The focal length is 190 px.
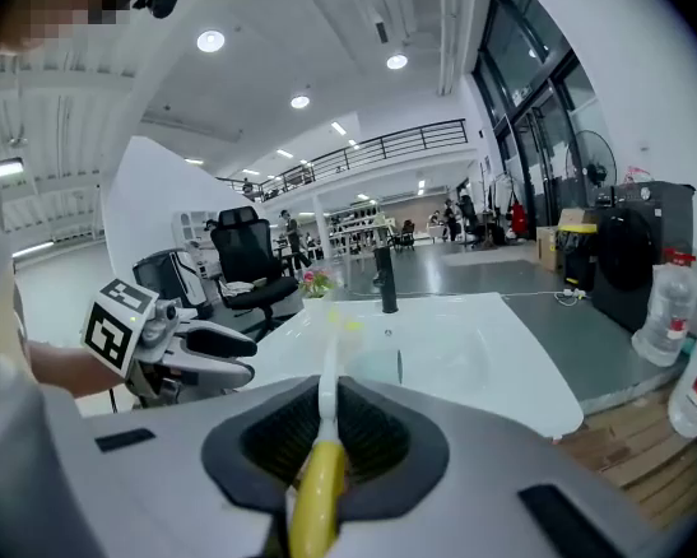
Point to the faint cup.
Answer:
(375, 367)

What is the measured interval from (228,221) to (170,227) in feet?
7.813

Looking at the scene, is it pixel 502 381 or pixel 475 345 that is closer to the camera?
pixel 502 381

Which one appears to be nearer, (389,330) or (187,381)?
(187,381)

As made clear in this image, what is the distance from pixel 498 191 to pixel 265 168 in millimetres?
6609

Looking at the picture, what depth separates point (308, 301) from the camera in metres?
0.553

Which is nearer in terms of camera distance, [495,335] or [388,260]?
[495,335]

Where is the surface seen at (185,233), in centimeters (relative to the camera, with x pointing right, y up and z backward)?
(-304.5, 88.3, -286.2)

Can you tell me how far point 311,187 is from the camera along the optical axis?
5.849m

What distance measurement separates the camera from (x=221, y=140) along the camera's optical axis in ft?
13.254

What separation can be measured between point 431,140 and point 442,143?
0.323 m

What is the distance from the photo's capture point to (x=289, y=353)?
1.359 ft

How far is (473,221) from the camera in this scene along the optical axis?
367.6 cm

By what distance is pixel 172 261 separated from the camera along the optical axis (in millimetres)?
1899

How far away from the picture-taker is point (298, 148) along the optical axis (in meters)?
5.426

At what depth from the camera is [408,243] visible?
17.383 ft

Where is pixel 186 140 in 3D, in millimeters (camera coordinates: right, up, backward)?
(-4158, 3716, -3413)

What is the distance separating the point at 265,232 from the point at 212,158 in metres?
5.147
